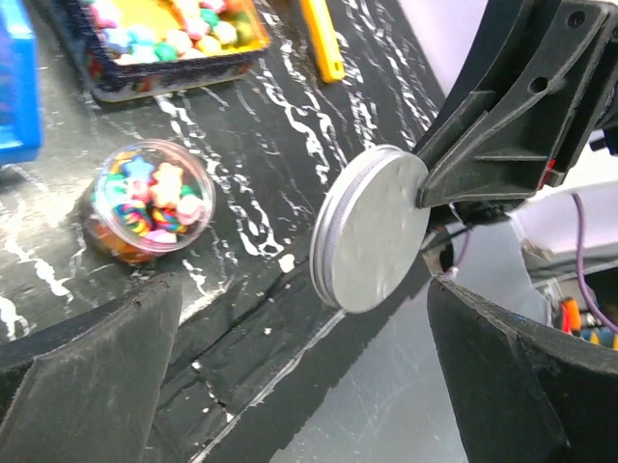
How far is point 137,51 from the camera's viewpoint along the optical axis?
36.1 centimetres

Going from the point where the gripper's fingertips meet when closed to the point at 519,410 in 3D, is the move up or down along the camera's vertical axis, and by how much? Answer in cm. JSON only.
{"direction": "down", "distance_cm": 1.8}

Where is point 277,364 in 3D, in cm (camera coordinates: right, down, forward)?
(-3.0, 12.8, 40.1)

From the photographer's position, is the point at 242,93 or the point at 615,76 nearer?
the point at 615,76

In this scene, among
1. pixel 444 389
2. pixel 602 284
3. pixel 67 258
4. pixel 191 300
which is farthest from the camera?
pixel 602 284

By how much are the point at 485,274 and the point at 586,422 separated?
0.676 m

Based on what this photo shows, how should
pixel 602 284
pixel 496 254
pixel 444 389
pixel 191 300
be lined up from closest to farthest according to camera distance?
pixel 191 300 < pixel 444 389 < pixel 496 254 < pixel 602 284

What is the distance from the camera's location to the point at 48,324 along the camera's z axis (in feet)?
0.943

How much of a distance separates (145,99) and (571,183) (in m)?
0.468

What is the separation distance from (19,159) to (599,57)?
0.346m

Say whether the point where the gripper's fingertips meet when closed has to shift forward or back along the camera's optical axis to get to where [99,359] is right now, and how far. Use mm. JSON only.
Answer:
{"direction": "back", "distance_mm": 57}

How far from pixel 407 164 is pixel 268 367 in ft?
0.882

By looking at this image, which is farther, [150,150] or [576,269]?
[576,269]

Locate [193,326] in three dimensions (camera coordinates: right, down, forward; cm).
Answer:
(-9.9, 8.2, 35.8)

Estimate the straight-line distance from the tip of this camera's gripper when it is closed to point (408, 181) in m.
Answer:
0.085

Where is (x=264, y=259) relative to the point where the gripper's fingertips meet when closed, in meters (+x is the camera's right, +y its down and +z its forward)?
(-0.043, 0.009, 0.269)

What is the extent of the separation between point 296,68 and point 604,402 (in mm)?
511

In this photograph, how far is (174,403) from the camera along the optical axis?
0.332 meters

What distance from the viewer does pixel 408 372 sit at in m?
0.514

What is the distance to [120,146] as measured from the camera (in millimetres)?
350

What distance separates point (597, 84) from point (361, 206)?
0.154 meters

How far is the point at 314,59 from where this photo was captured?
21.32 inches

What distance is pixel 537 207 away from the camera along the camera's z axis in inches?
31.05

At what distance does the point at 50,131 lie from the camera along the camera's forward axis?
31.8 cm

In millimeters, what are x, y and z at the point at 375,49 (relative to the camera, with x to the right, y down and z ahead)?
(102, -280, 643)

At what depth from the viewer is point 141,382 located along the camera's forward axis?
11.4 cm
